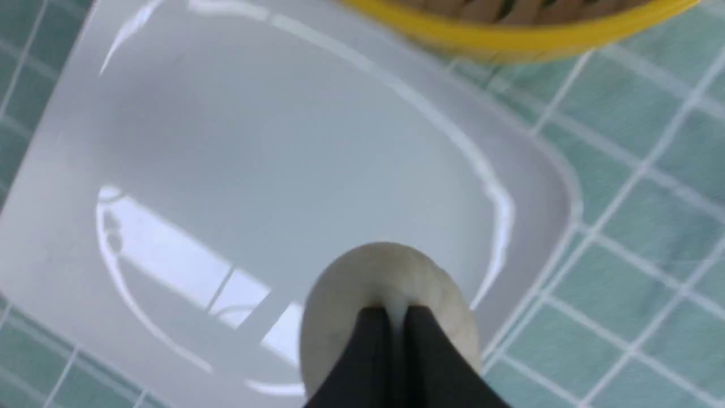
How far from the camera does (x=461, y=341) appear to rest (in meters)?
0.122

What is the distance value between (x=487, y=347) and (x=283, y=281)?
112mm

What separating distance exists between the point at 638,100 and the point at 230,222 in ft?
0.686

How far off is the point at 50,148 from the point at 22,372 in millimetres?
151

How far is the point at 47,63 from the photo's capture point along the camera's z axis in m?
0.292

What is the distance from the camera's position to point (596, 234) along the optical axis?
0.246m

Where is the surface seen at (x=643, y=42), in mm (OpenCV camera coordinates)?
(120, -76, 230)

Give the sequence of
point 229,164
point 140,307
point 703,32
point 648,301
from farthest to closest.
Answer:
point 140,307 > point 229,164 > point 648,301 > point 703,32

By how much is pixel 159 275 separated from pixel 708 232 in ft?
0.921

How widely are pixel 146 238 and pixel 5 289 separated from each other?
0.351 ft

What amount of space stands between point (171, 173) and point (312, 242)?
0.086 metres

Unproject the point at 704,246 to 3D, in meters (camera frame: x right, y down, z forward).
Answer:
(0.152, 0.015, 0.237)

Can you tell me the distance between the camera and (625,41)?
0.758 ft

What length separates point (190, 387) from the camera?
0.983 ft

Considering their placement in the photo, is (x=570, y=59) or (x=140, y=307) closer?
(x=570, y=59)

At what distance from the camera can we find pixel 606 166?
240mm

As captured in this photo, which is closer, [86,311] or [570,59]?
[570,59]

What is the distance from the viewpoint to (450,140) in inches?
9.54

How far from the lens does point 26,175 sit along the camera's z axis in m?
0.290

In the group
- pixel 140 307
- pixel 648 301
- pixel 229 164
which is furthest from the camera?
pixel 140 307

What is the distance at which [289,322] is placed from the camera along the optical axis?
0.280m

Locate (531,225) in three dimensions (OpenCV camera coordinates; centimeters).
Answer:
(7.5, 0.6, 24.2)

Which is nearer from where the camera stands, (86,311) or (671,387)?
(671,387)
